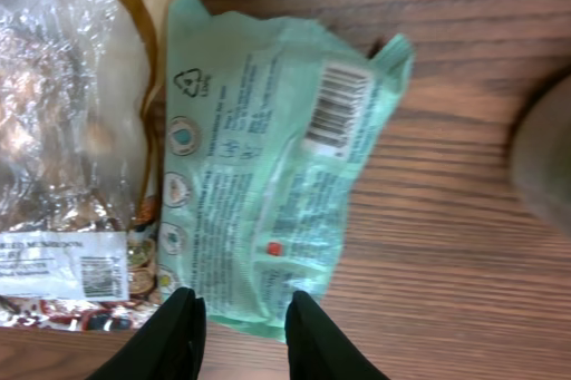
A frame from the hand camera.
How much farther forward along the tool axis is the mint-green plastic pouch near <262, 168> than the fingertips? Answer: 3.5 centimetres in the pointing direction.
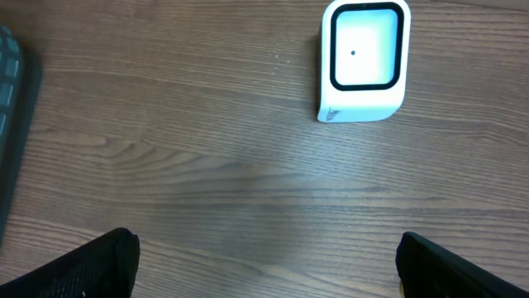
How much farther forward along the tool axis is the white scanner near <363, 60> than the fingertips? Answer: 21.7 centimetres in the pointing direction.
